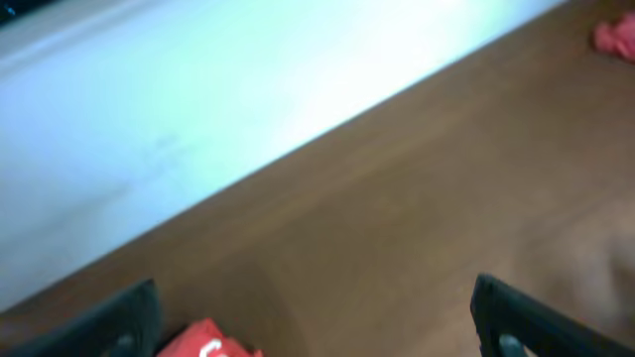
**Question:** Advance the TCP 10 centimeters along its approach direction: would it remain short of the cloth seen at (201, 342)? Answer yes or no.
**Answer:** Yes

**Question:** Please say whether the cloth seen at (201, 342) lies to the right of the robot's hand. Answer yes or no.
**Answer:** No

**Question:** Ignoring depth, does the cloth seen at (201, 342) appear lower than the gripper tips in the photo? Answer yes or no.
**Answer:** Yes

